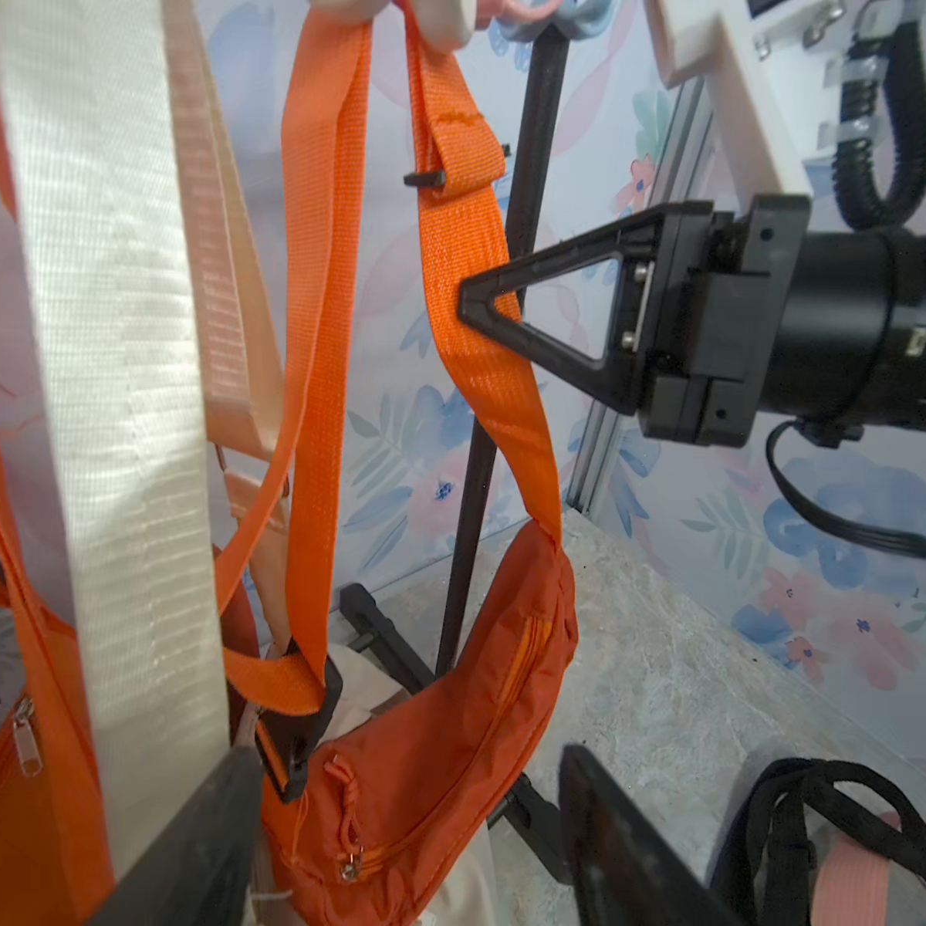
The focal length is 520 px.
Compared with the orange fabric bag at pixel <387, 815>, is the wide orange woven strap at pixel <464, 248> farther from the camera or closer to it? closer
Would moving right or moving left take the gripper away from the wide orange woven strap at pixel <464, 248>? left
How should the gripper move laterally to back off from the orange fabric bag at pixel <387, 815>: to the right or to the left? right
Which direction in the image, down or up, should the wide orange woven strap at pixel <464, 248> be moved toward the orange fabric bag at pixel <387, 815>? down
